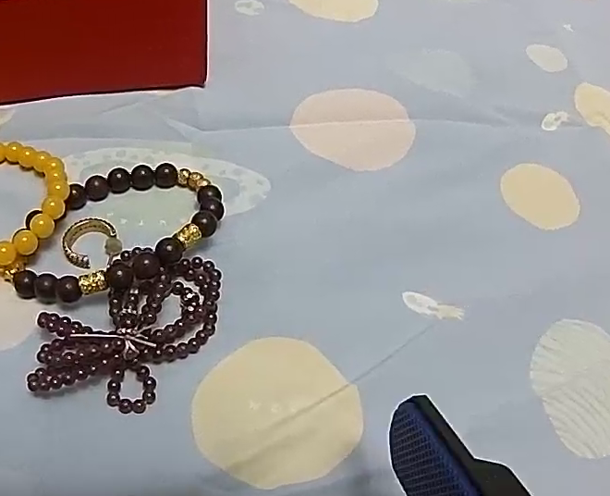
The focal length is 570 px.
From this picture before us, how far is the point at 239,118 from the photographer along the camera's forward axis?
21.3cm

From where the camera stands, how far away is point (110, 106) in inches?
8.21

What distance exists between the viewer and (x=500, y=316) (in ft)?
0.577

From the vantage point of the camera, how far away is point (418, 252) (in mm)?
186

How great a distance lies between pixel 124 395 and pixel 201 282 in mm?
40

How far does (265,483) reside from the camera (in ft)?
0.444

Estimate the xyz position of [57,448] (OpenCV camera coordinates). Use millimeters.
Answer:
(-62, 52, 131)

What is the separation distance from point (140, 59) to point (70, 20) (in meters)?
0.032

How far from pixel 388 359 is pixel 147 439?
0.231 ft

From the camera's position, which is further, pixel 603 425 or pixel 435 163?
pixel 435 163

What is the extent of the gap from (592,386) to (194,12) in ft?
0.610

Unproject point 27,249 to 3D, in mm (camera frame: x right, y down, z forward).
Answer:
(-82, 0, 157)

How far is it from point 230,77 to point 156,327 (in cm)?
11.7

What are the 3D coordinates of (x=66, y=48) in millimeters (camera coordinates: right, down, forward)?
(-86, -76, 191)

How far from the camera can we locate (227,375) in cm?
15.2

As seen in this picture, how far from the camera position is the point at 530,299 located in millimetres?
182

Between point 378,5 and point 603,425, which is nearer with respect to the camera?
point 603,425

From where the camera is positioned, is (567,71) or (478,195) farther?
(567,71)

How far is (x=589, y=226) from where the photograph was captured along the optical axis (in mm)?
207

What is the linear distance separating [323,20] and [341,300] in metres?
0.157

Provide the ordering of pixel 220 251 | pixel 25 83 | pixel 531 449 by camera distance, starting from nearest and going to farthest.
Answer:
pixel 531 449
pixel 220 251
pixel 25 83

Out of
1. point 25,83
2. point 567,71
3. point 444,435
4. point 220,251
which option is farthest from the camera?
point 567,71

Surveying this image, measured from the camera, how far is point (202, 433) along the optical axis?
141mm
